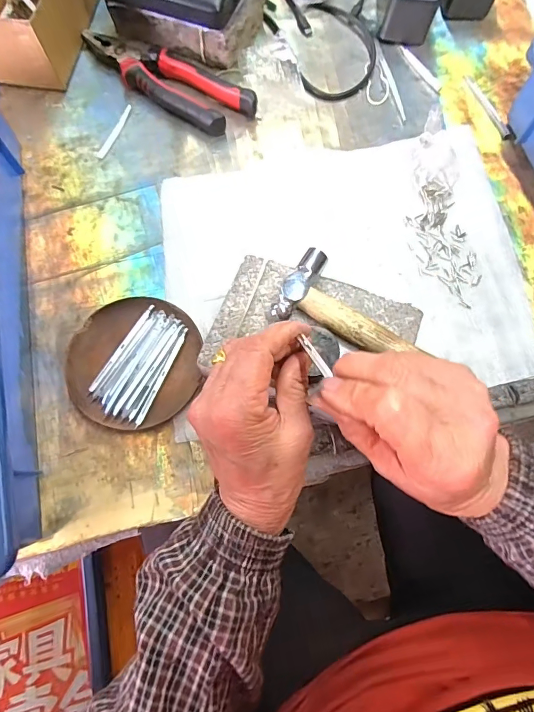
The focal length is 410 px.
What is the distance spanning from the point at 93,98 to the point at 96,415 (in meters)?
0.355

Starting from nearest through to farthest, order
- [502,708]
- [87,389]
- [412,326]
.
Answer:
[502,708] → [412,326] → [87,389]

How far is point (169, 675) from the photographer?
225 millimetres

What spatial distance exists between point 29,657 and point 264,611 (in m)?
0.500

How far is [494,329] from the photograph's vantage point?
1.230 ft

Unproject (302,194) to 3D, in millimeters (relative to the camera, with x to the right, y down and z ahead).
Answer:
(37, -166, 422)

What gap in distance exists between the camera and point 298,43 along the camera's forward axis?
46.9cm

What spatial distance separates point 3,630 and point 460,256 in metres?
0.720

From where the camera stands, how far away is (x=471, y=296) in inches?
15.24

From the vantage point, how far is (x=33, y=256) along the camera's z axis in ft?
1.303

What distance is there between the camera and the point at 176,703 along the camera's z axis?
0.223 meters

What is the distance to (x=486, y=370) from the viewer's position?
1.184 feet

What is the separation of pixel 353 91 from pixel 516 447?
1.351ft

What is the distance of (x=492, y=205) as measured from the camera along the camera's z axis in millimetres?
411

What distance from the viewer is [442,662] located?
0.931ft

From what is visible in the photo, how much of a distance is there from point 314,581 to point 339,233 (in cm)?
35.5

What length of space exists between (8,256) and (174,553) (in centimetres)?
29.2

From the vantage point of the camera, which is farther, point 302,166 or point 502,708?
point 302,166

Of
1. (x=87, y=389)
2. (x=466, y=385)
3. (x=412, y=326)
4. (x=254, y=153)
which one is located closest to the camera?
(x=466, y=385)

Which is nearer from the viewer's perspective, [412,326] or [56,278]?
[412,326]

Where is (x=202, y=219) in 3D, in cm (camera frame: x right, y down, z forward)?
(-6.5, -13.8, 41.5)

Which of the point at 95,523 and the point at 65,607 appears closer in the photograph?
the point at 95,523

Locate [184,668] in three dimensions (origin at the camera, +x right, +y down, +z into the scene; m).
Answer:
(-0.046, 0.174, 0.229)
